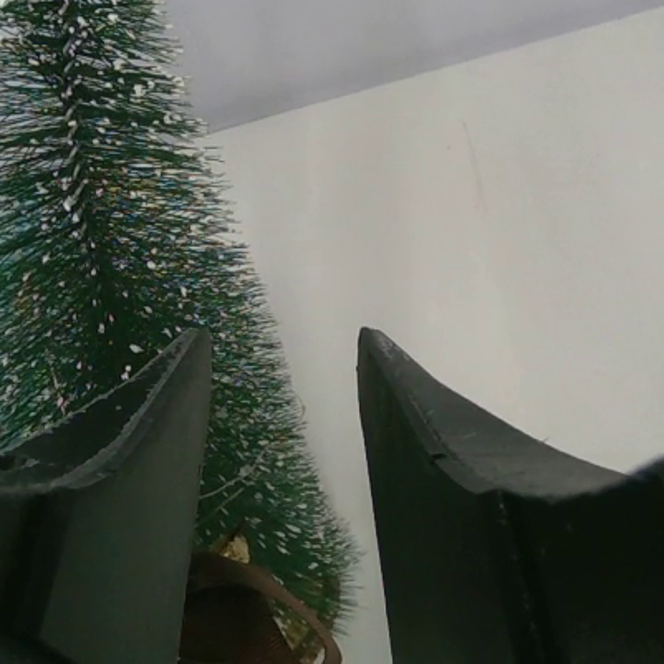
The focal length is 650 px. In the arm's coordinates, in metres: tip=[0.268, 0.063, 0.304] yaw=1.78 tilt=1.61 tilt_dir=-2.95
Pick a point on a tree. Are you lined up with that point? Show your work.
Tree: at (86, 204)
Going straight down, the gripper lands at: (474, 629)
Gap right in the image ≈ -0.047 m
Gap up in the image ≈ 0.041 m
Image right, in the arm's axes = (cos(yaw), sin(yaw)) = (cos(1.78), sin(1.78)) = (-0.208, 0.978)
Image up, in the arm's axes = (-sin(yaw), cos(yaw)) = (-0.978, -0.208)
Move = gap right × image right + gap up × image up = -0.047 × (-0.208, 0.978) + 0.041 × (-0.978, -0.208) = (-0.030, -0.054) m
New position = tip + move = (0.268, 0.063) + (-0.030, -0.054) = (0.238, 0.009) m
Distance to move = √((-0.030)² + (-0.054)²) = 0.062 m
Lined up (within 0.02 m)? 0.062 ≥ 0.02, so no
